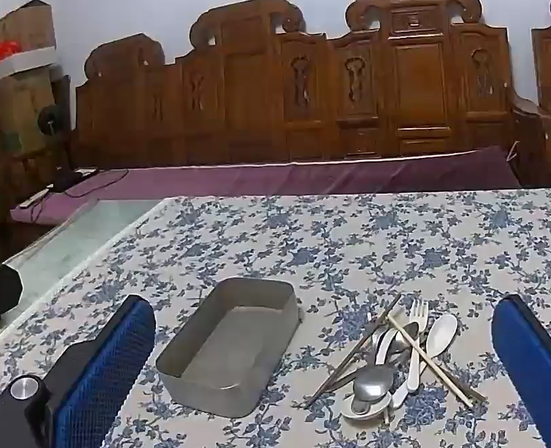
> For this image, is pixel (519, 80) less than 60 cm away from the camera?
No.
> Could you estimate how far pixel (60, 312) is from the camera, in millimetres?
Maybe 695 mm.
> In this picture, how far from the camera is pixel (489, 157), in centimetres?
Somewhere near 129.0 cm.
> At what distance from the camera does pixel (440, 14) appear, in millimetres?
It's 1317 mm away.
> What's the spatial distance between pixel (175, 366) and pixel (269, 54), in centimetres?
Approximately 140.7 cm.
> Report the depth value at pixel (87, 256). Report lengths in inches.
That's 35.1 in.
